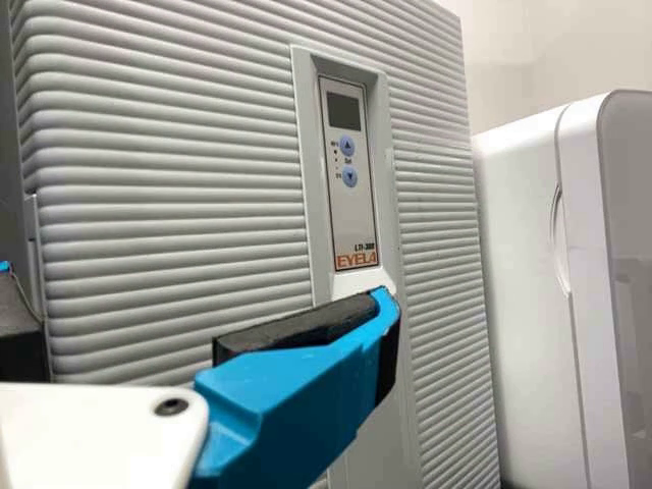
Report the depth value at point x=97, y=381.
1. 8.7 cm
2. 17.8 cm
2
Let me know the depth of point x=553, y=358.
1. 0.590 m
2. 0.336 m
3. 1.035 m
2
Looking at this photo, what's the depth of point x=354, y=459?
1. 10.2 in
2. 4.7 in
1
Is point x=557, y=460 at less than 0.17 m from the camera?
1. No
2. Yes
1
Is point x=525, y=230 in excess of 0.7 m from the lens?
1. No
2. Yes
1
